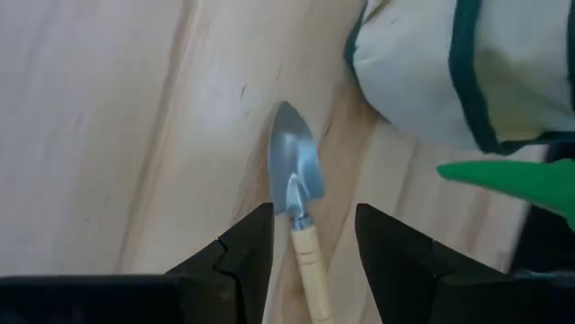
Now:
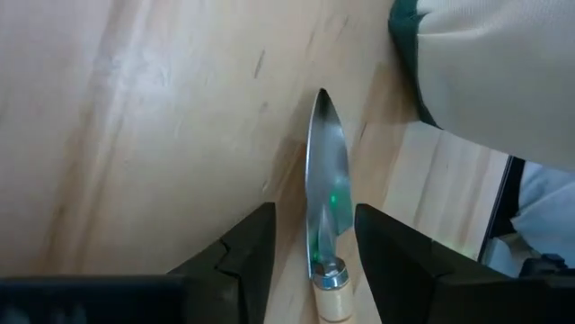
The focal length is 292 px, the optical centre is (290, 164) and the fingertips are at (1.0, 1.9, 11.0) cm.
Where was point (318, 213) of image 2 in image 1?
[285, 180]
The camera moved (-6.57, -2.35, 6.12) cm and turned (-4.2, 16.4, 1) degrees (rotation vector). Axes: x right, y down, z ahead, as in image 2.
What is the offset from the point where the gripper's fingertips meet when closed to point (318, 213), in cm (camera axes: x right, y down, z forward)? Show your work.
Match in image 1: (285, 180)
Lens distortion: small
With the camera's turn undone = (285, 180) rotated by (4.2, -16.4, -1) degrees = (199, 160)
Shift in x = 199 - 318 = -119 px
Pixels from centre = 199 - 290 = -91 px
Depth = (focal length * move right - pixels from centre * move ahead) / shift = (292 * (-6.57) - (-91) * 6.12) / (-119) = (-1918.44 - (-556.92)) / (-119) = -1361.52 / (-119) = 11.4 cm
Right of the camera = (x - centre x) * depth / focal length = (318 - 290) * 11.4 / 292 = 1.1 cm
Down from the camera = (y - centre y) * depth / focal length = (213 - 164) * 11.4 / 292 = 1.9 cm
Offset = (right, down, depth) - fingertips = (1.1, 1.9, 11.4) - (1.0, 1.9, 11.0) = (0.1, 0.0, 0.4) cm
Between the fingers? yes
